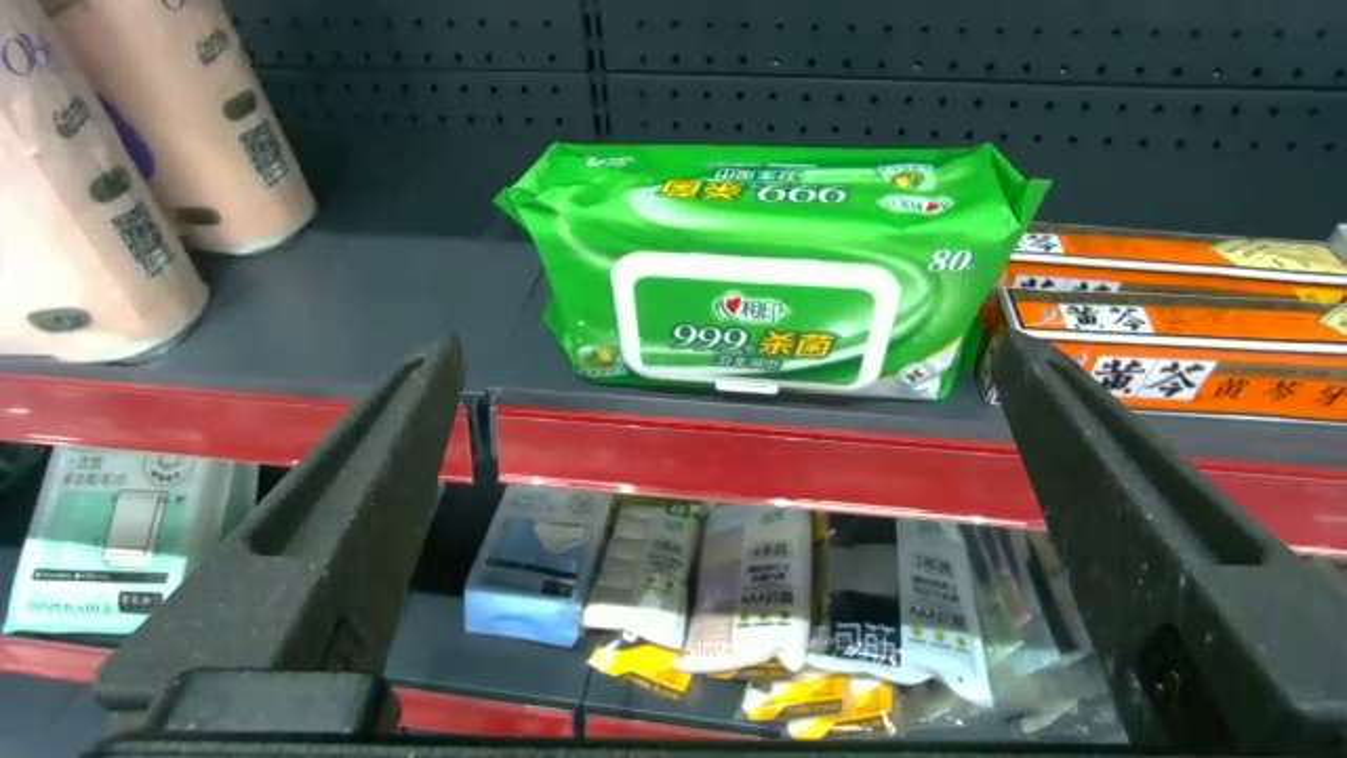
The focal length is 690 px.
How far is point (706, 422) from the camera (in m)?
0.345
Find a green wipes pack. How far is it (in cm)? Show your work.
Pixel: (765, 270)
Edge pixels: (545, 270), (1000, 272)
Span in pixels = √((1000 - 545)² + (272 - 270)²) = 455 px
Real span ≈ 19.2 cm
Depth = focal length × real span / span in pixels = 690 × 19.2 / 455 = 29.1 cm
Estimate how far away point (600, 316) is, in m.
0.323
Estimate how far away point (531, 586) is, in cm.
73.1
